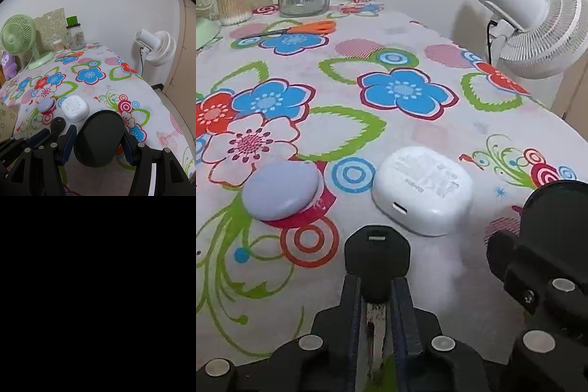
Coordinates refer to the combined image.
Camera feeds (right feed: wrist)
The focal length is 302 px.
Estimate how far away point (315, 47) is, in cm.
29.2
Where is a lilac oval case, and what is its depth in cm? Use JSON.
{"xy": [282, 190], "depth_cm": 15.6}
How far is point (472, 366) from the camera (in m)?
0.064
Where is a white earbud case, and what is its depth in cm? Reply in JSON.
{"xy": [422, 190], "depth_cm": 14.3}
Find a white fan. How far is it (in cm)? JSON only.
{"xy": [540, 22], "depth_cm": 48.0}
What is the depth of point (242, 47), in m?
0.307
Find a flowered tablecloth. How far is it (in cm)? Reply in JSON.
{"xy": [319, 100], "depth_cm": 22.5}
